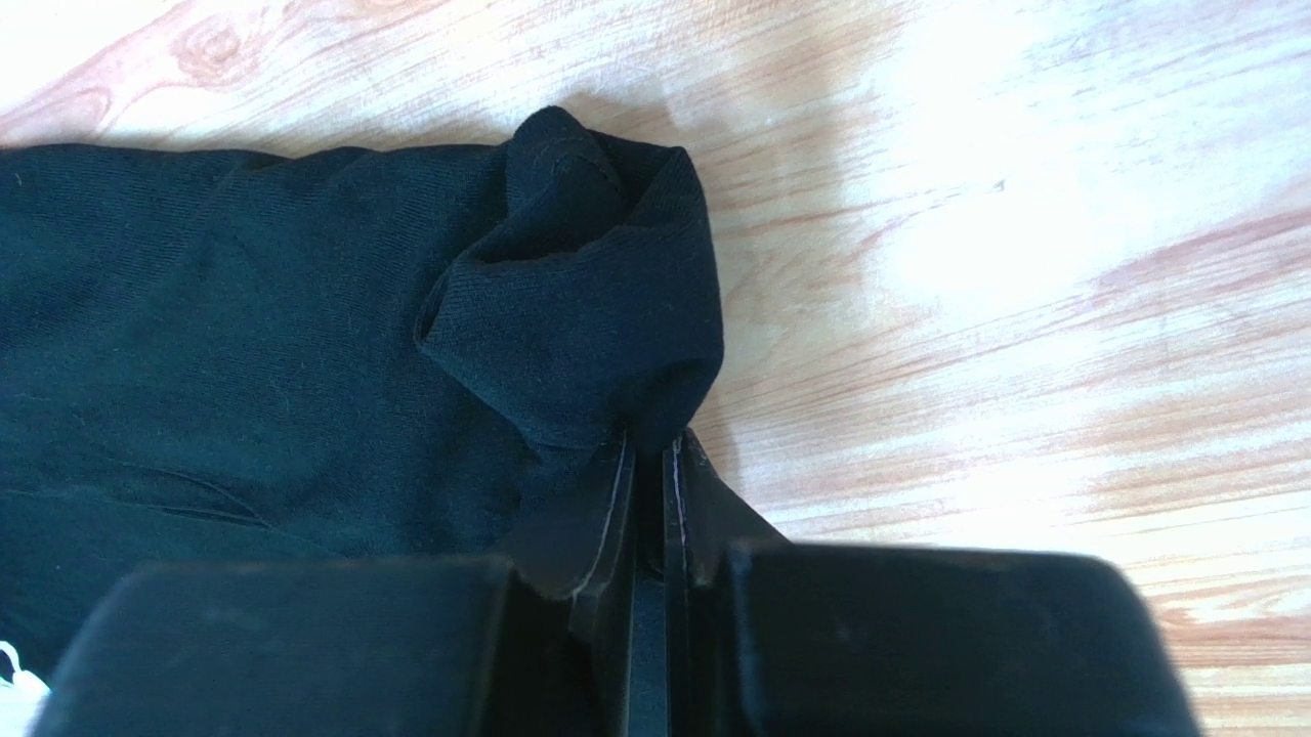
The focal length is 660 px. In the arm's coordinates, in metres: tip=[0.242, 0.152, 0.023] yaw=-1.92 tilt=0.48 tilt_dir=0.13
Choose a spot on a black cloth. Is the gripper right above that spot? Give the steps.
Black cloth: at (339, 341)
Going straight down, the gripper lands at: (656, 416)
Offset right in the picture: about -0.075 m
Offset up in the picture: about 0.017 m
Picture right, in the arm's axes = (cos(yaw), sin(yaw)) = (cos(-1.92), sin(-1.92)) = (-0.342, -0.940)
Picture up, in the arm's axes = (-sin(yaw), cos(yaw)) = (0.940, -0.342)
Move = offset right * picture right + offset up * picture up = -0.075 * (-0.342, -0.940) + 0.017 * (0.940, -0.342) = (0.042, 0.065) m
Target = tip + move = (0.242, 0.152) + (0.042, 0.065) = (0.284, 0.217) m
Distance to move = sqrt(0.042^2 + 0.065^2) = 0.077 m
Lined up (within 0.02 m)? 0.077 >= 0.02, so no
